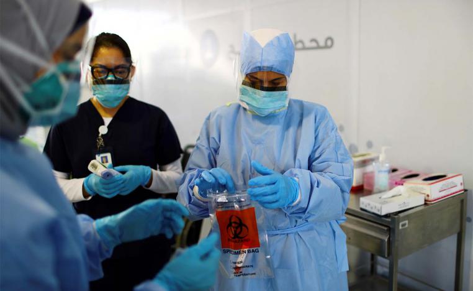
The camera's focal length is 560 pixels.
Depth comparison between the plastic specimen bag at <240, 235> and pixel <470, 138>: which is farther? Pixel <470, 138>
Which is the more distant of pixel <407, 2> and the teal face mask at <54, 94>? Pixel <407, 2>
Can you tell how far the blue nitrile glove at <142, 221> is from the camera? 4.6 ft
